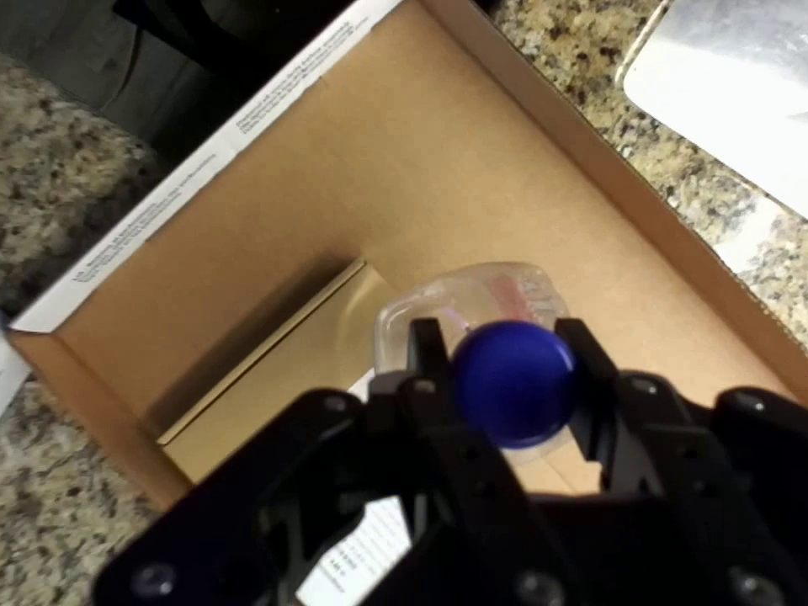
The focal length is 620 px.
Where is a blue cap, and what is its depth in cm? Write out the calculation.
Pixel: (512, 364)
Edges: (513, 321), (513, 448)
Size in pixels = 448 - 321 = 127 px
Actual size ≈ 3.0 cm
Distance from the camera = focal length × actual size / size in pixels = 620 × 3.0 / 127 = 14.6 cm
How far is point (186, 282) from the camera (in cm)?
38.3
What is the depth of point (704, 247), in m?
0.35
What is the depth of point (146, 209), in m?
0.35
